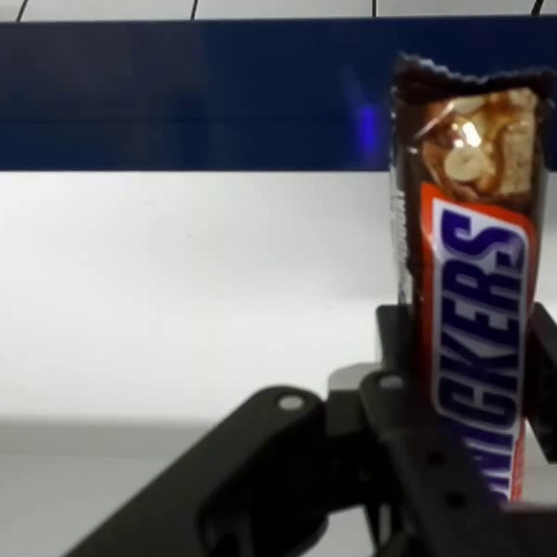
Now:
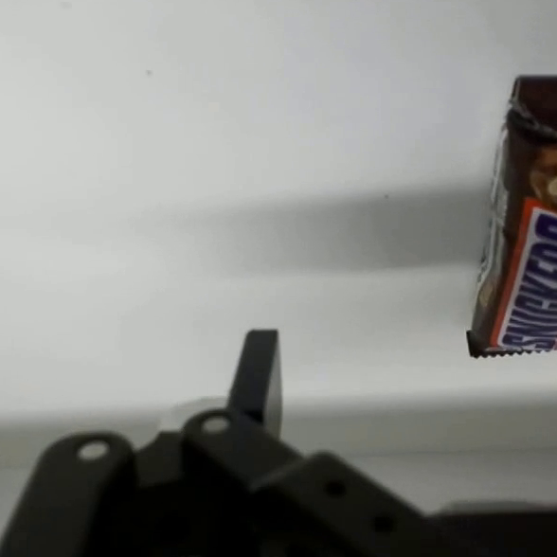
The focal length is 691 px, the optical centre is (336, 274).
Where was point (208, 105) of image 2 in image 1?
[223, 246]
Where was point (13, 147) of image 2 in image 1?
[83, 254]
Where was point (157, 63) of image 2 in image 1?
[196, 225]
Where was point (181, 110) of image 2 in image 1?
[204, 247]
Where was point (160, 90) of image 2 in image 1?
[194, 237]
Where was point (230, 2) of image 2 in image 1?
[250, 203]
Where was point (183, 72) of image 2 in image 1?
[211, 230]
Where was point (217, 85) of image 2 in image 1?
[231, 238]
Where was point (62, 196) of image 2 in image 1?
[106, 282]
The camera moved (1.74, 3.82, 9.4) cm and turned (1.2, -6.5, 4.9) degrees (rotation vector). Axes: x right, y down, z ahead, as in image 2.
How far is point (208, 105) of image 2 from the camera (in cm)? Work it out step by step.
Same point in image 1: (223, 246)
Lens distortion: small
Corrected for the turn = (223, 246) rotated by (-1.2, 6.5, -4.9) degrees = (301, 267)
Parallax in y = 267 - 105 = 162 px
Pixels from centre = 267 - 274 = -7 px
Depth = (focal length * move down - pixels from centre * move ahead) / parallax = (691 * 3.82 - (-7) * 9.4) / 162 = (2639.62 - (-65.8)) / 162 = 2705.42 / 162 = 16.7 cm
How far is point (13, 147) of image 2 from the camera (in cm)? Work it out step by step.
Same point in image 1: (83, 254)
Lens distortion: small
Corrected for the turn = (83, 254) rotated by (-1.2, 6.5, -4.9) degrees = (168, 287)
Parallax in x = 168 - 13 = 155 px
Pixels from centre = 168 - 336 = -168 px
Depth = (focal length * move right - pixels from centre * move ahead) / parallax = (691 * 1.74 - (-168) * 9.4) / 155 = (1202.34 - (-1579.2)) / 155 = 2781.54 / 155 = 17.9 cm
